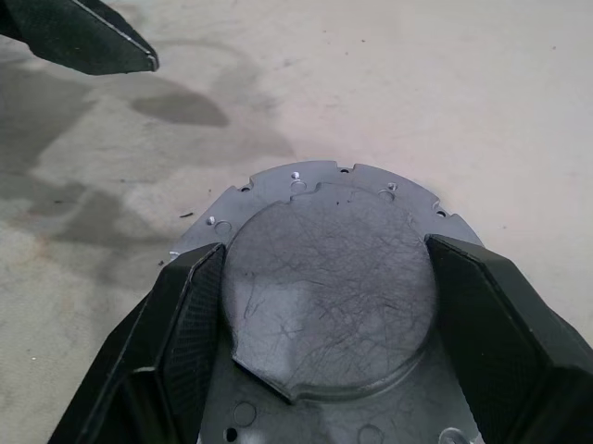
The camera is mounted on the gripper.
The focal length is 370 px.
how far behind the spot at pixel 332,398, depth-wise, is the spot at pixel 404,241, in inches? Answer in JSON.

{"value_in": 1}

Please report the distance between the lens and the spot at pixel 349,229. Give it in inches. Answer in JSON.

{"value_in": 4}

Distance of the spot at pixel 73,254 from camera < 3 inches? Answer in JSON.

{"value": false}

Would you say the spot at pixel 441,350 is behind the spot at pixel 131,70, depth-wise, from the camera's view? Answer in JSON.

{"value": false}

